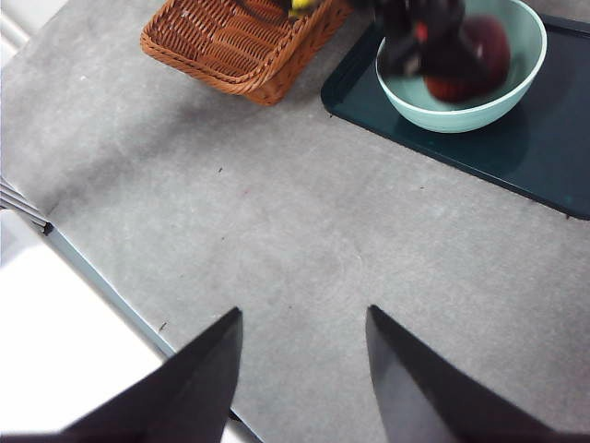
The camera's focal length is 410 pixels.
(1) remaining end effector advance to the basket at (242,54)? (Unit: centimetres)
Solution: Roughly 39.7 cm.
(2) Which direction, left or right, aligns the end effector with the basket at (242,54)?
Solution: The answer is left.
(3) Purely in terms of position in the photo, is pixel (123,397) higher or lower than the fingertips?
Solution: Pixel (123,397) is lower in the photo.
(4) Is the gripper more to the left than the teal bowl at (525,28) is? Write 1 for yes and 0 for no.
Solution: 1
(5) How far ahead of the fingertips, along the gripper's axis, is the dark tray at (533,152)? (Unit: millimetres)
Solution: Something like 210 mm.
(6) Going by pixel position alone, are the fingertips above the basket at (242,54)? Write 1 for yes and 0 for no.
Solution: 0.
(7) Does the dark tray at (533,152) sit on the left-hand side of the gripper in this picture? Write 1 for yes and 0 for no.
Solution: 0
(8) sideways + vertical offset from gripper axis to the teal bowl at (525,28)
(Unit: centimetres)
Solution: Go 16.4 cm to the right and 9.3 cm up.
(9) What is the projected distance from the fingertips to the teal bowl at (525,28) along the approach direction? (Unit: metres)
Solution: It's 0.233 m.
